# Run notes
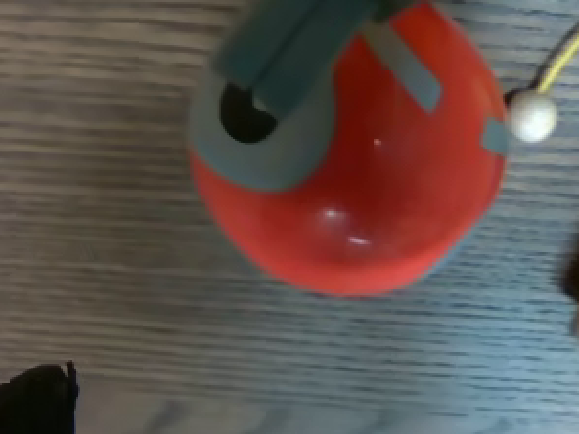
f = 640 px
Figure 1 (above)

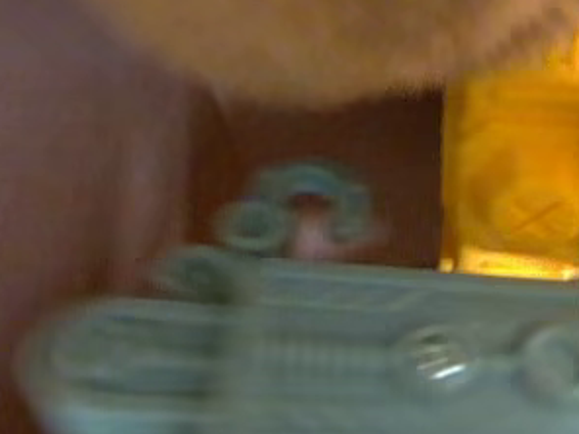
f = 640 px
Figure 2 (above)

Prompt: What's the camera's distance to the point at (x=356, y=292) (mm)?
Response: 69

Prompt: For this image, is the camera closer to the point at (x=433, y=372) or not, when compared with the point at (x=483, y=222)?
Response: yes

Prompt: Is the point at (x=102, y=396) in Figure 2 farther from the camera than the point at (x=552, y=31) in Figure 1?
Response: no

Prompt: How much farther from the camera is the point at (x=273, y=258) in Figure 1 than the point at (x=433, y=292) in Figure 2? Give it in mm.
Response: 41

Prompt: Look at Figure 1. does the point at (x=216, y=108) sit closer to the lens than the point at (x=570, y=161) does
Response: yes

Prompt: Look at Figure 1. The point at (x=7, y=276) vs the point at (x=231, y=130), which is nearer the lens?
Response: point at (x=231, y=130)

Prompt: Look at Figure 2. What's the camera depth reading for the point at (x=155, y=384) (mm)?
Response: 69

